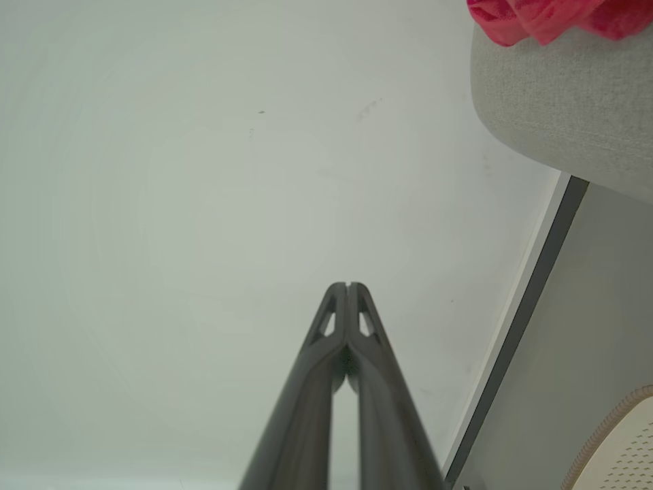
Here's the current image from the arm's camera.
What is the direct line distance between the spot at (559, 38) and the spot at (559, 344) in cm? -> About 61.0 centimeters
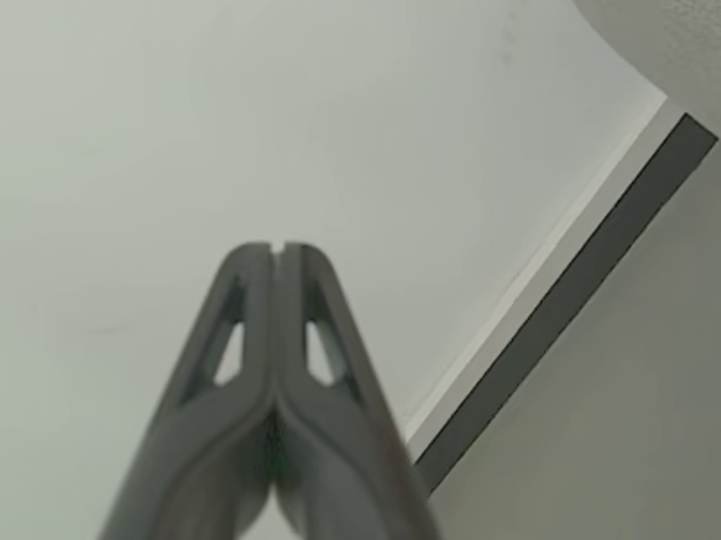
What is the direct line distance between the spot at (351, 129) and the spot at (344, 95) in cm? -> About 2.8 centimeters
